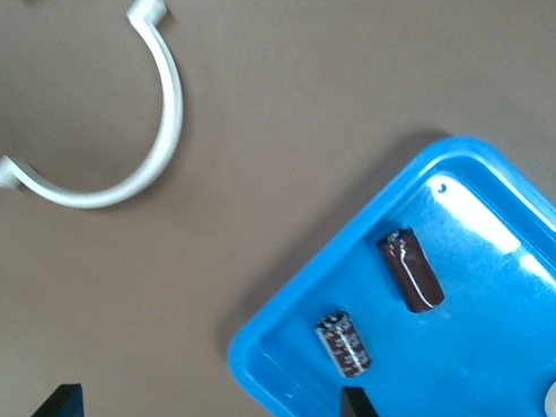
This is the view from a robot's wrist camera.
Query: If you guide a person facing the camera toward the white curved bracket by clock directions, with 12 straight ahead, is it closer to 9 o'clock or 3 o'clock?
Result: 3 o'clock.
Query: If the white curved bracket stays put and the electrolytic capacitor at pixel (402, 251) is nudged sideways toward it, is the electrolytic capacitor nudged left or right?
Result: Left.
Query: If a spotlight crossed the photo starting at the right edge, would it light the electrolytic capacitor before or after lighting the centre?
Result: Before.
